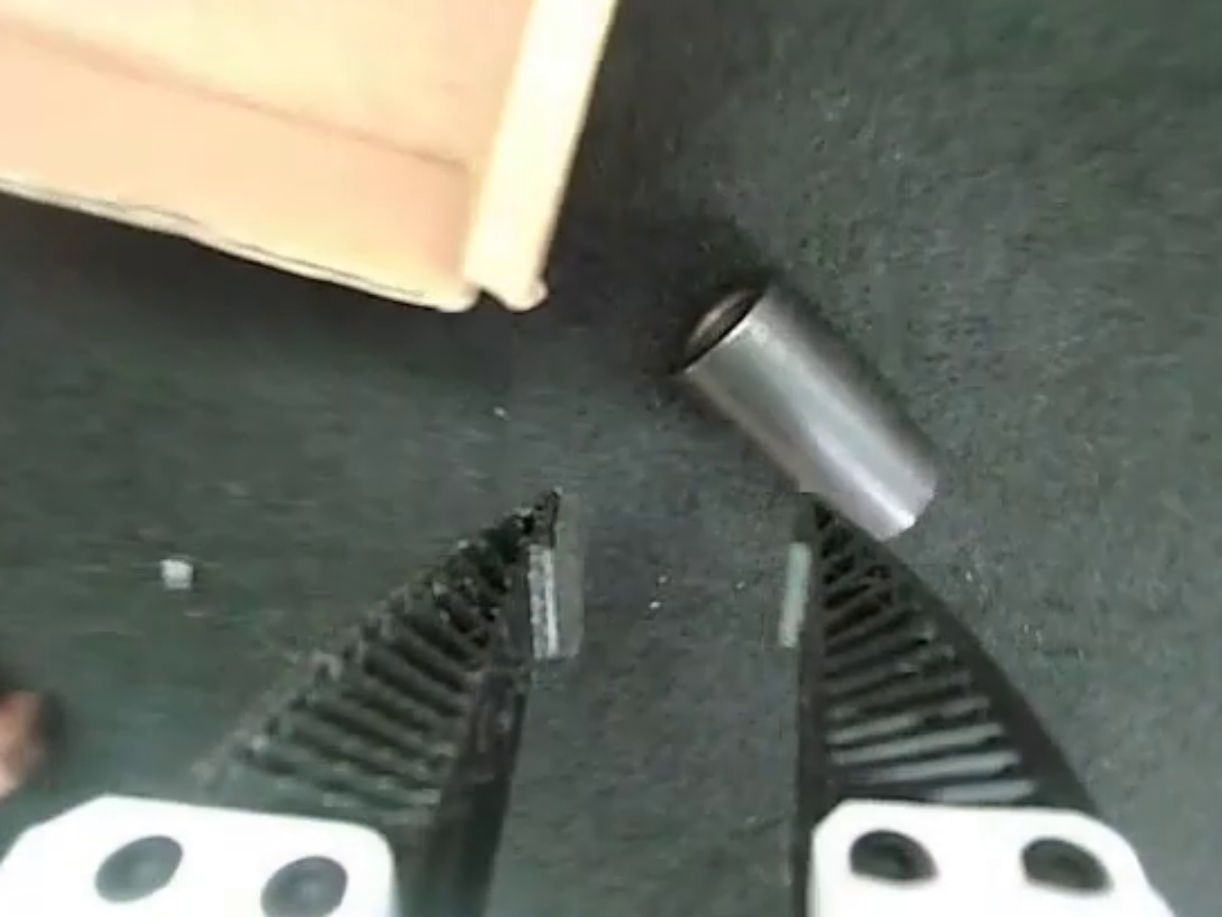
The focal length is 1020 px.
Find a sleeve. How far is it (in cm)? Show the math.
Pixel: (812, 410)
Edges: (708, 311), (926, 506)
Span in the image = √((926 - 708)² + (506 - 311)²) = 292 px
Real span ≈ 3.9 cm
Distance from the camera = focal length × real span / span in the image = 1020 × 3.9 / 292 = 13.6 cm
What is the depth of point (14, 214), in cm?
14.2
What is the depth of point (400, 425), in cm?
14.9
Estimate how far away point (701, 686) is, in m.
0.162
